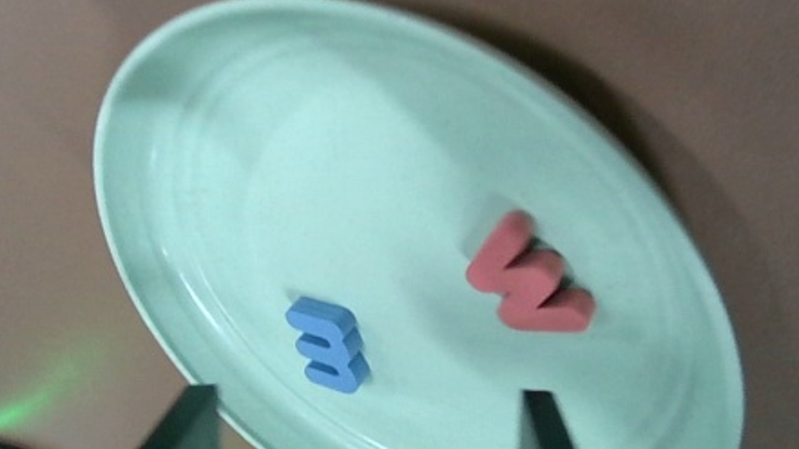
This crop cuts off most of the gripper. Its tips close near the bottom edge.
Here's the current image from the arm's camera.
The approach-axis offset between the TCP and the mint-green plate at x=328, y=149 is 4.6 cm.
Relative to where the gripper currently aims, the mint-green plate lies 1.4 cm left and 6.6 cm up.
